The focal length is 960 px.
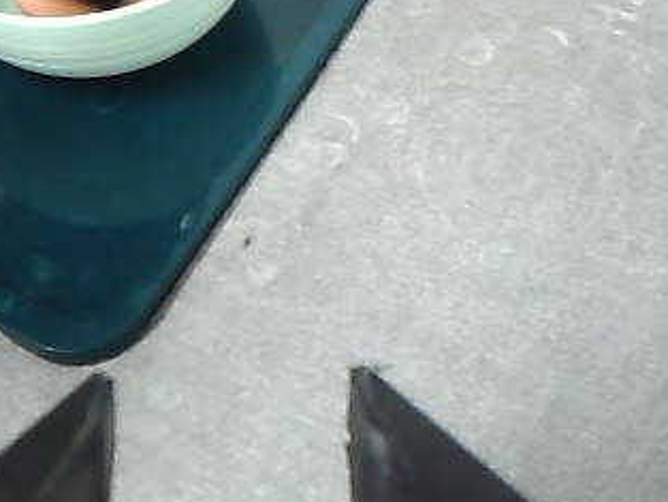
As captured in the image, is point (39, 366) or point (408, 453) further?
point (39, 366)

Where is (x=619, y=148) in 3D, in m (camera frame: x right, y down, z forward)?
(0.097, -0.036, 0.343)

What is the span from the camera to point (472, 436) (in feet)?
0.949

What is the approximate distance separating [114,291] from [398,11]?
160mm

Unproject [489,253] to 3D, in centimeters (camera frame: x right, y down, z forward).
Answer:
(5.0, 0.0, 32.0)

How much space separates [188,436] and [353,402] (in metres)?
0.172

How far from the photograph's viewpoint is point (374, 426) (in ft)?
0.362

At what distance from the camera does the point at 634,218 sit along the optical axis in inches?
12.94

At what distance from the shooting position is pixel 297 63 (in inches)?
13.82

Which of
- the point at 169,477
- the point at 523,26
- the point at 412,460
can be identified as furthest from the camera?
the point at 523,26

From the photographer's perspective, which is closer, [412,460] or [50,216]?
[412,460]

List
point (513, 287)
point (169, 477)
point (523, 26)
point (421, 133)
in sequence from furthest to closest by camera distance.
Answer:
point (523, 26), point (421, 133), point (513, 287), point (169, 477)

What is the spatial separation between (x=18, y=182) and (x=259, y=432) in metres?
0.122

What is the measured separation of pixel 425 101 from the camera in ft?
1.155

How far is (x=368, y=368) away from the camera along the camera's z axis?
0.979 ft

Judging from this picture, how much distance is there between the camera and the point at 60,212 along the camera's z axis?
1.047 feet

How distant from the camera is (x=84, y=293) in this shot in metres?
0.303

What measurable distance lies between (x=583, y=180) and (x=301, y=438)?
132 millimetres

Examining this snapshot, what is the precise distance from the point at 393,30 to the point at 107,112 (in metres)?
0.114

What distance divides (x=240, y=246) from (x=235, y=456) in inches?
2.76

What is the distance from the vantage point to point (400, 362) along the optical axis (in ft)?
0.985

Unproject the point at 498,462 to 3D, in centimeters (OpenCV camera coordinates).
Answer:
(4.6, 5.9, 28.6)

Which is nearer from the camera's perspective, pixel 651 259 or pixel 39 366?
pixel 39 366
